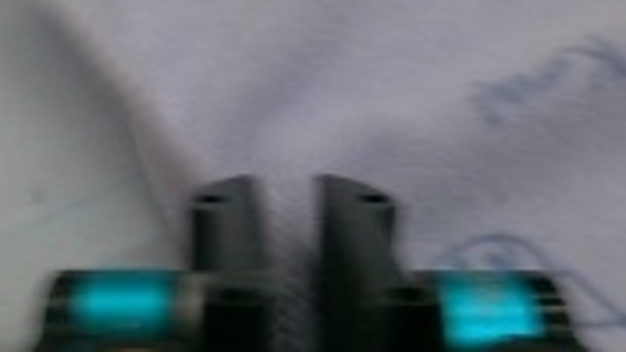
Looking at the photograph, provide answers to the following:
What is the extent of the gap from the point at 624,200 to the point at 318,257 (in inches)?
1.79

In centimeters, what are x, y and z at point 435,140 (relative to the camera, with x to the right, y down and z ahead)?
(1.7, -0.5, 11.2)

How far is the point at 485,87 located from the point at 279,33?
3.3 cm

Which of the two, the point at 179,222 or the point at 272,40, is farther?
the point at 272,40

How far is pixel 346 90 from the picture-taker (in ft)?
0.397

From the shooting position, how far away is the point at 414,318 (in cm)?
7.8

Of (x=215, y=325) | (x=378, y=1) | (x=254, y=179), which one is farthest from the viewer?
(x=378, y=1)

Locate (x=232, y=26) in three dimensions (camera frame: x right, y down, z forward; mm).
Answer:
(-13, -24, 127)

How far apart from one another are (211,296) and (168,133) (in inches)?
1.43

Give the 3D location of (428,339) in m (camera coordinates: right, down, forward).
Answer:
(0.011, 0.017, 0.079)

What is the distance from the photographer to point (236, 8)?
0.131m

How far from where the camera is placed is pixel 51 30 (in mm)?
130

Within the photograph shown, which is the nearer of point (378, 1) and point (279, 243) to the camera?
point (279, 243)

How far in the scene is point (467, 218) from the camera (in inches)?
4.23

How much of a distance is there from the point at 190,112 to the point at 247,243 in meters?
0.032

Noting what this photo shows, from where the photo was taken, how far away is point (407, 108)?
0.385 feet

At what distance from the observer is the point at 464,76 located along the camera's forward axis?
125 mm

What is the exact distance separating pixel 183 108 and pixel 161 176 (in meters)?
0.012

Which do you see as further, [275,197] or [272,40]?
[272,40]

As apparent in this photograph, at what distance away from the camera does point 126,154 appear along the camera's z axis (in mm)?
111

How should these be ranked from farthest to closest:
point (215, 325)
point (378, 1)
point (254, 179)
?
point (378, 1) → point (254, 179) → point (215, 325)

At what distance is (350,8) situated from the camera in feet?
0.445
